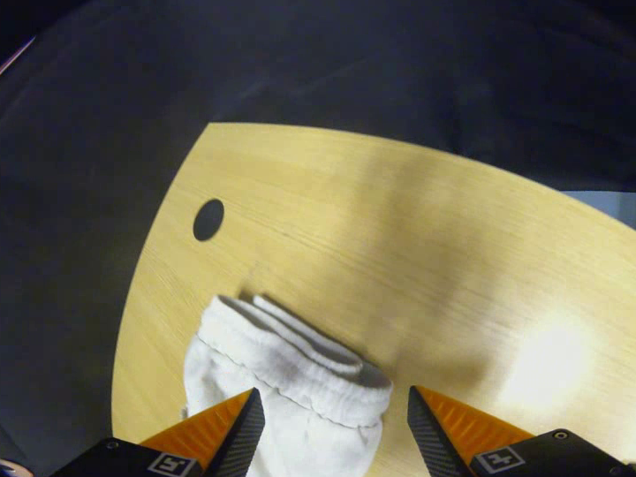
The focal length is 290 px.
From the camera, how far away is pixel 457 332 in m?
0.18

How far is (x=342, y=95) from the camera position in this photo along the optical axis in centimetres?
40.7

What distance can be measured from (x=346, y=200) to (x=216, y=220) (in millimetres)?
165

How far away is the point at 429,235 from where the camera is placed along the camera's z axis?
0.22 metres

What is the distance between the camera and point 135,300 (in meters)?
0.40

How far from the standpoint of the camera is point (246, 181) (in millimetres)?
331

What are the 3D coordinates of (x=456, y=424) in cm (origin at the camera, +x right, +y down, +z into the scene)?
(5.5, 7.9, 8.2)

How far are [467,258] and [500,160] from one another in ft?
0.68

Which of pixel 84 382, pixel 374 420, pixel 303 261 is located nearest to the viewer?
pixel 374 420

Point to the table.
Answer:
(468, 240)

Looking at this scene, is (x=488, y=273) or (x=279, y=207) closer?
(x=488, y=273)

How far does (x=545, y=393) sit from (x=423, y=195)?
20.1 cm

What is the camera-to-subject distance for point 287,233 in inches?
10.98

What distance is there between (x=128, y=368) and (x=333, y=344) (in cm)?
41.2

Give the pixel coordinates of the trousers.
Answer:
(283, 443)

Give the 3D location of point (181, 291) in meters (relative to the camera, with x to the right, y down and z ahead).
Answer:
(-0.174, 0.070, 0.337)

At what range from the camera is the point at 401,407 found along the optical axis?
0.18 meters

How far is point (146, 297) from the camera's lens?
1.253ft

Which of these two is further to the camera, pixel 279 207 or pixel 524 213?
pixel 279 207
